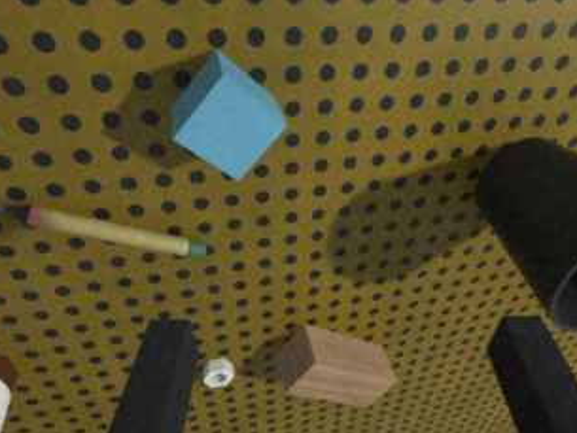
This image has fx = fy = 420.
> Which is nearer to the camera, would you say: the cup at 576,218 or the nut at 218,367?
The cup
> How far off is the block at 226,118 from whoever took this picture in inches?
6.7 inches
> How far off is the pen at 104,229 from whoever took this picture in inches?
8.5 inches
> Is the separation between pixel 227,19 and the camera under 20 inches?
Yes
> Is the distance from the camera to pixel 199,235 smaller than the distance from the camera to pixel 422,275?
Yes
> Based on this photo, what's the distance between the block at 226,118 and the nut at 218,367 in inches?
7.9 inches
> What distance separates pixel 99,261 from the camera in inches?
9.3 inches
